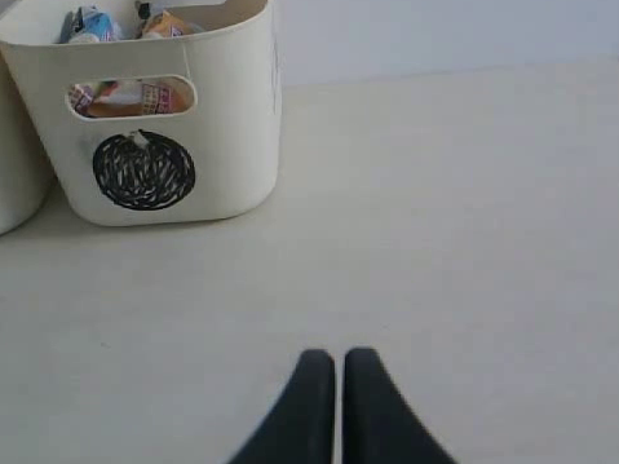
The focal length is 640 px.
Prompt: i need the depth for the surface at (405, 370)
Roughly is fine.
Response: Around 14 in.

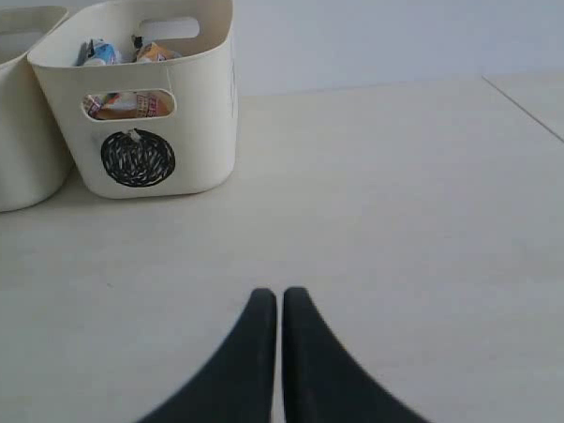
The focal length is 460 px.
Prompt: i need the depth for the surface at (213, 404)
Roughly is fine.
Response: Around 3 in.

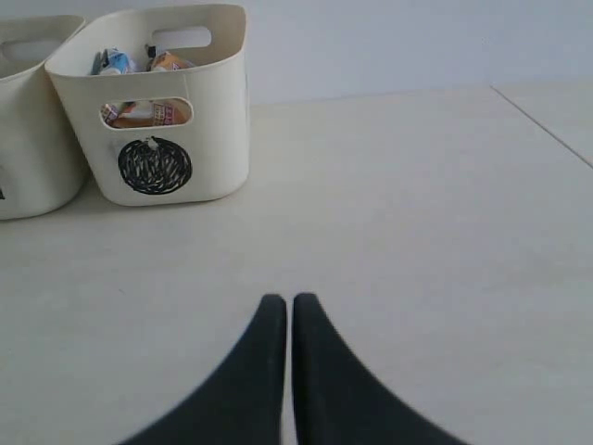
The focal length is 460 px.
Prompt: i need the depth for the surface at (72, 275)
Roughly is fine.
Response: Around 16 in.

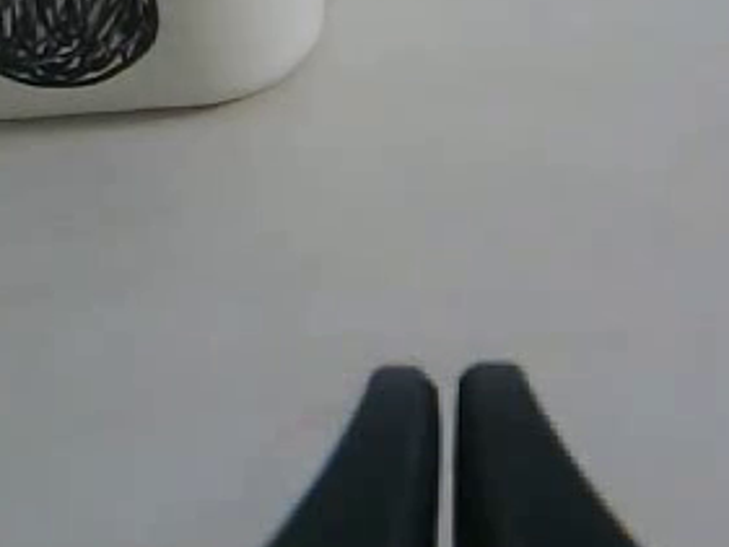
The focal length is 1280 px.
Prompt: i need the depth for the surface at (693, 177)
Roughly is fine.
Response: Around 16 in.

